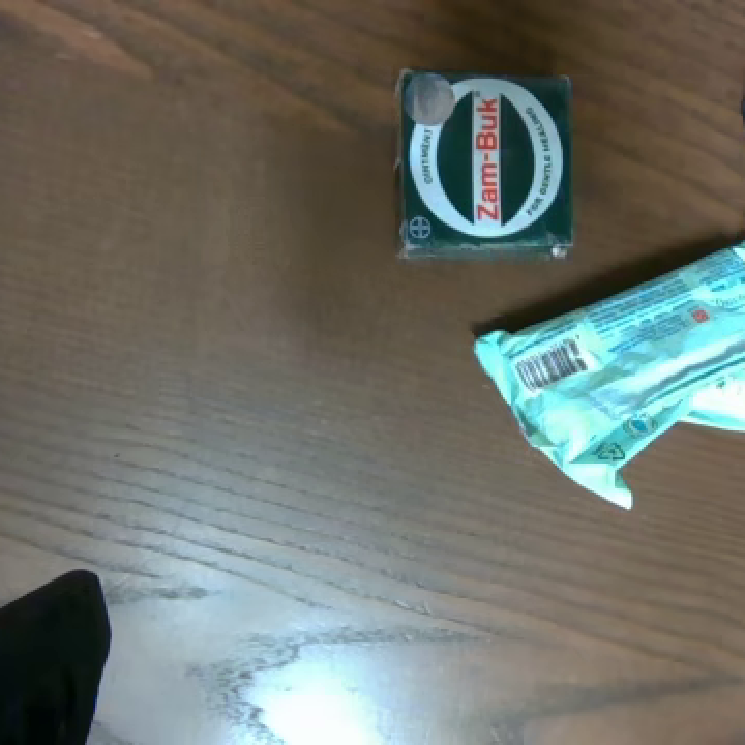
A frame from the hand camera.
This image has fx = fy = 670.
<question>When swapping the green packet at (683, 350) and the barcode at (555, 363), which object travels toward the right of the frame: the green packet at (683, 350) or the barcode?
A: the green packet B: the barcode</question>
<answer>B</answer>
<question>Is the x-value of the barcode larger than that of the green packet at (683, 350) in the image?
A: no B: yes</question>
<answer>A</answer>
